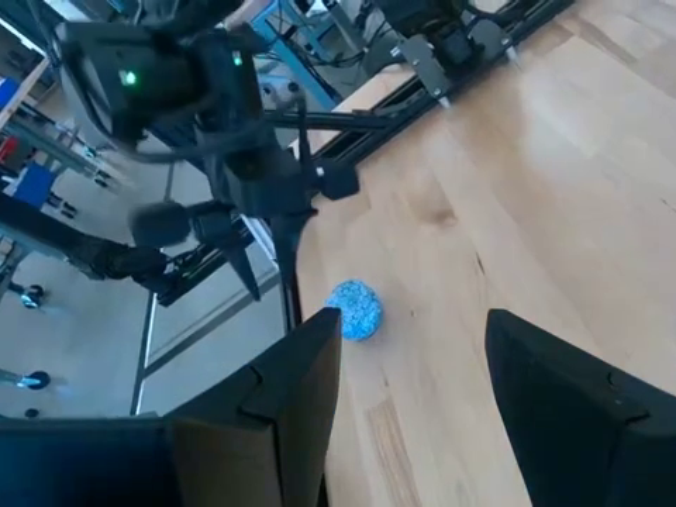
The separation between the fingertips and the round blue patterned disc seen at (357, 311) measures 38.0 centimetres.
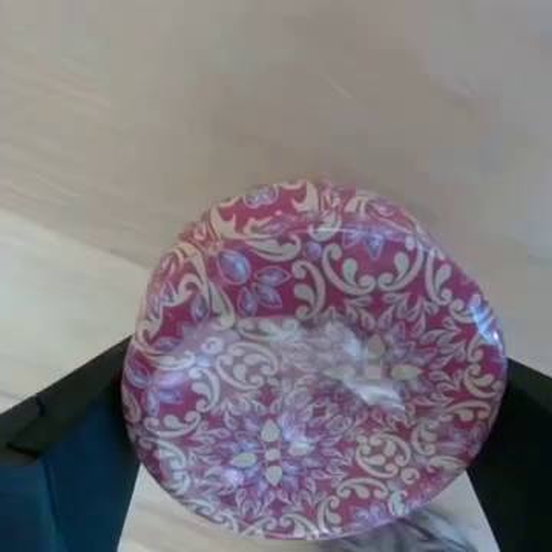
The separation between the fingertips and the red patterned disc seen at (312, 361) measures 3.4 centimetres.
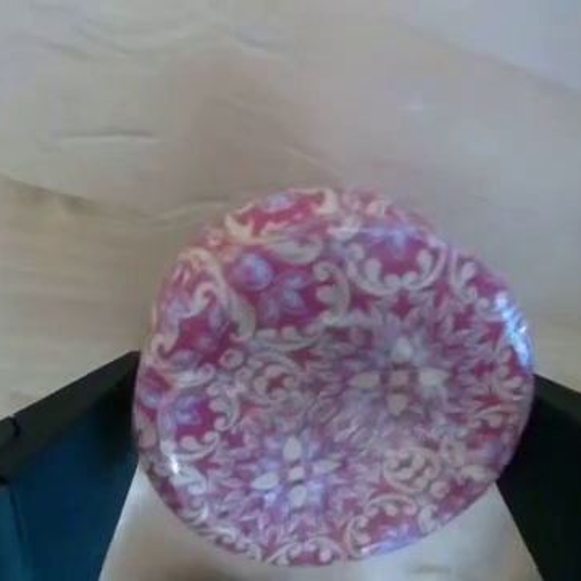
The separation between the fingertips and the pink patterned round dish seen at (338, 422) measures 2.9 centimetres.
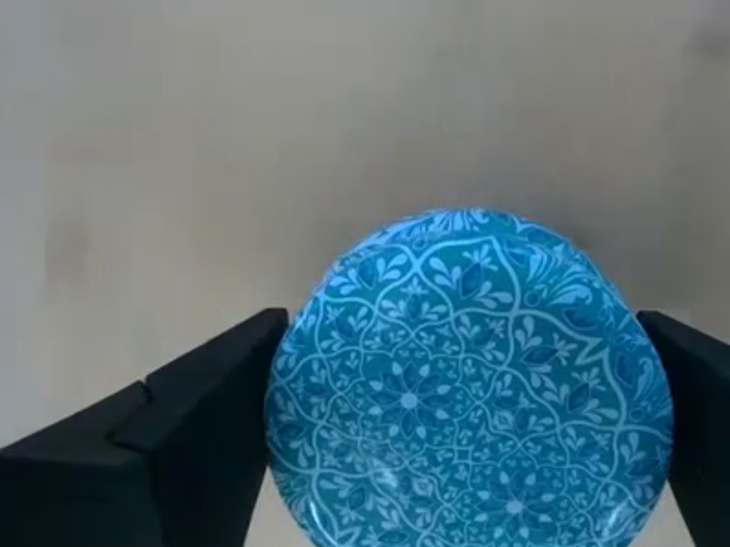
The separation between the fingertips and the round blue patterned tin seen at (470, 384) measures 2.5 centimetres.
